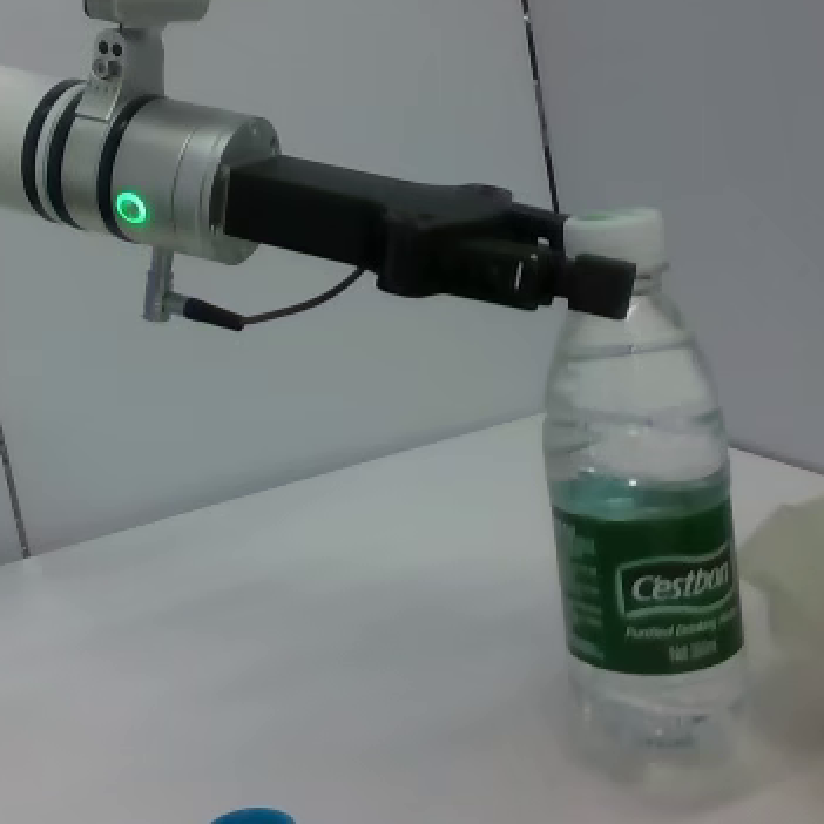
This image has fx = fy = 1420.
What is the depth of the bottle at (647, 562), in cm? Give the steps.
True span: about 20.2 cm
Endpoints: (609, 212), (672, 781)
Apparent span = sqrt((672 - 609)^2 + (781 - 212)^2) = 572 px
Depth = focal length * true span / apparent span = 1420 * 20.2 / 572 = 50.1 cm
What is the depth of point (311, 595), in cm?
74.5
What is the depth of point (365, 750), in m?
0.568
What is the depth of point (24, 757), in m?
0.616
